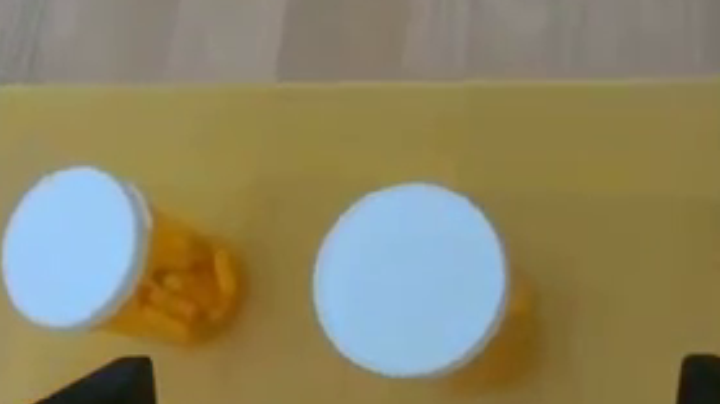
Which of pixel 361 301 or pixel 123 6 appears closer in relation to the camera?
pixel 361 301

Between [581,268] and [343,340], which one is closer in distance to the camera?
[343,340]

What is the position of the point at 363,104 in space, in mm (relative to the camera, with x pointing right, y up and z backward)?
(1, 32, -281)

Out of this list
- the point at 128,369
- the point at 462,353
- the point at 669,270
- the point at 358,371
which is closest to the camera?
the point at 128,369

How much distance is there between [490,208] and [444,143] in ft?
0.09

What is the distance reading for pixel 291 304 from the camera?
26.9 centimetres

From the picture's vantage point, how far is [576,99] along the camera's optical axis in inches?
7.53

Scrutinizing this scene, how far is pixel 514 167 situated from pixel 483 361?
6.0 centimetres

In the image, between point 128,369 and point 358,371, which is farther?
point 358,371

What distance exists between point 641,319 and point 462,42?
105mm

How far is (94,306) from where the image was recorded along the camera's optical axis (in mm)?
214

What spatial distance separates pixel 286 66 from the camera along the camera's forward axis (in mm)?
297

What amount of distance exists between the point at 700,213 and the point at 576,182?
35 millimetres

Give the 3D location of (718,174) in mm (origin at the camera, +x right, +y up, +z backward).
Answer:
(100, 7, -236)

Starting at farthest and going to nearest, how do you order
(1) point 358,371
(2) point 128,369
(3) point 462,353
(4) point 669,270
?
(1) point 358,371 → (4) point 669,270 → (3) point 462,353 → (2) point 128,369

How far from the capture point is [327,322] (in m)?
0.19

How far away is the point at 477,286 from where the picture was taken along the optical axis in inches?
7.14

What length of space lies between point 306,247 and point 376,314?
0.293 ft

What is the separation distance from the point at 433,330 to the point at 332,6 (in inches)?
5.99

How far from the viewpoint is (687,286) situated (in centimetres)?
23.0

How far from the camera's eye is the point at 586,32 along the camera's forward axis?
26.1cm

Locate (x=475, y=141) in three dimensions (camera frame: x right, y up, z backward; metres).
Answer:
(0.036, 0.019, -0.263)

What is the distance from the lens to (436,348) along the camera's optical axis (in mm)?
180
